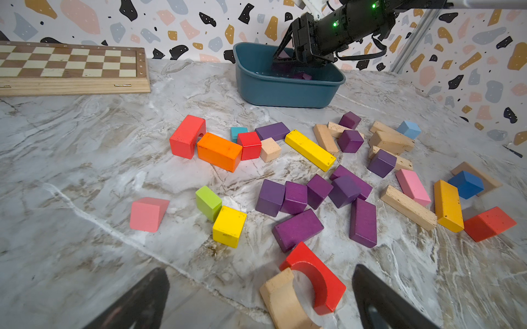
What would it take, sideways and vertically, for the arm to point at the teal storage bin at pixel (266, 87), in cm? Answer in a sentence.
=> Shift 1.1 cm to the right and 6.0 cm up.
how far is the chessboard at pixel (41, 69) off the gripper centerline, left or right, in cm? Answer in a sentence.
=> I'd say 33.3 cm to the left.
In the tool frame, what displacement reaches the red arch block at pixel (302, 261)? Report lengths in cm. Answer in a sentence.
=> In the end effector's frame, the offset from the fingertips to the red arch block at pixel (302, 261) is 4.2 cm to the right, 7.0 cm down and 6.3 cm forward.
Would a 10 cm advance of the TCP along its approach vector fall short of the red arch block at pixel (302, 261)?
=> No.
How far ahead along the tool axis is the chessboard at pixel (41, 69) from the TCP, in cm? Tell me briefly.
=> The chessboard at pixel (41, 69): 25.4 cm.
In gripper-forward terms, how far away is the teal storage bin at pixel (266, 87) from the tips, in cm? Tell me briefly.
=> About 32.2 cm, forward only.
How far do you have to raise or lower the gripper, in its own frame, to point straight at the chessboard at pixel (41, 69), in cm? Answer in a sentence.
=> The TCP, moving up or down in the end effector's frame to center on the chessboard at pixel (41, 69), needs to go 9.0 cm up.
